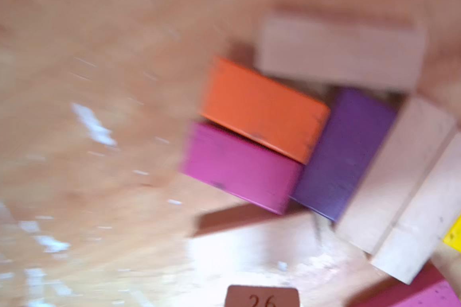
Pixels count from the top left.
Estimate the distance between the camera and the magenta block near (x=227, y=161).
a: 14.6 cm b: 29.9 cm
a
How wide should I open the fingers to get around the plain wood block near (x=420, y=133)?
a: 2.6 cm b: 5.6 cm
a
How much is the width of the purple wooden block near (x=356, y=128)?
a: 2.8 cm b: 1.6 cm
a
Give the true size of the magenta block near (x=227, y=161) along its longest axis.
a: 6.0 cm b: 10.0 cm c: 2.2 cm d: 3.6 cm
a
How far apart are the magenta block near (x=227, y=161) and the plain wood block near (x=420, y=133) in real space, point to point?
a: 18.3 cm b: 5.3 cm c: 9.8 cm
c
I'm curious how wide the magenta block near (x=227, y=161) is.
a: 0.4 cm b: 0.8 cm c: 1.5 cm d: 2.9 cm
d
